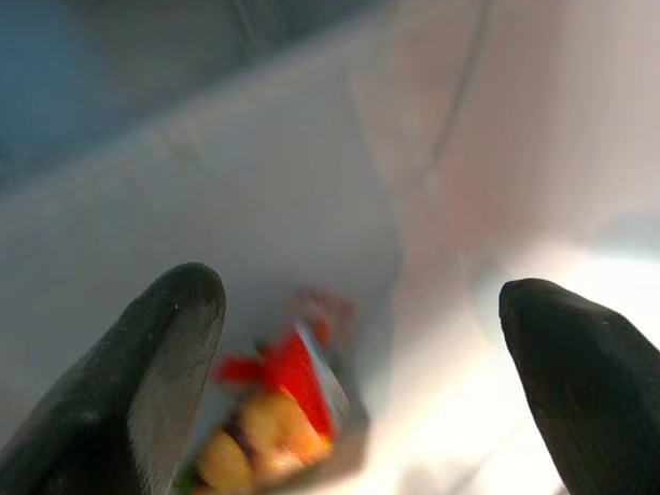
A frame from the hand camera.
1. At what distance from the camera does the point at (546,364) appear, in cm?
around 8.2 centimetres
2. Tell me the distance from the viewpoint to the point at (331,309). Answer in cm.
around 32.2 centimetres
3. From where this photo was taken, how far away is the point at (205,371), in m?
around 0.089 metres
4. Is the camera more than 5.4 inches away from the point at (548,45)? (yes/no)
yes
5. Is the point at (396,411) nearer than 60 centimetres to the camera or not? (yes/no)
yes
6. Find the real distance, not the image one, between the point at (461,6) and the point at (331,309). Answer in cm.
around 21.1 centimetres
